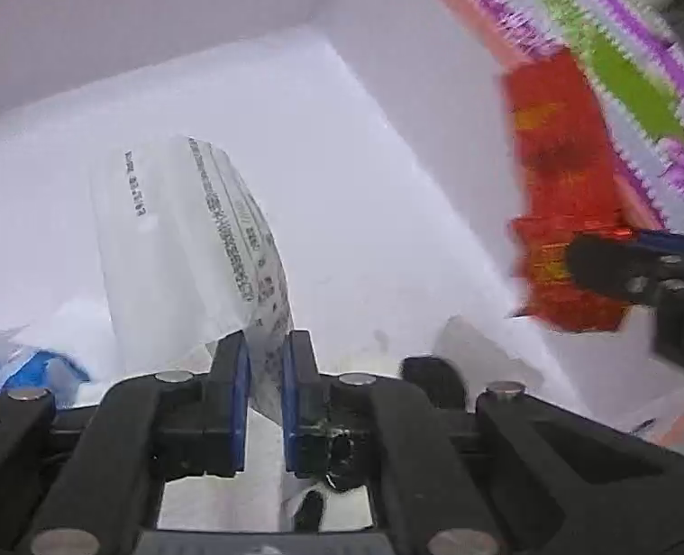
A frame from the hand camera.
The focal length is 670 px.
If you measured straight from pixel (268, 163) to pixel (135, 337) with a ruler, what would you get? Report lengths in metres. About 0.255 m.
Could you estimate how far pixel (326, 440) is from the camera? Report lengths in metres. About 0.103 m from the camera.
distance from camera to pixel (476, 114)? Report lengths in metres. Approximately 0.370 m.
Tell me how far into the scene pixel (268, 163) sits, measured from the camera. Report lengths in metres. Around 0.394 m.
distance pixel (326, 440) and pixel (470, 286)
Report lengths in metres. Straight line: 0.310 m.
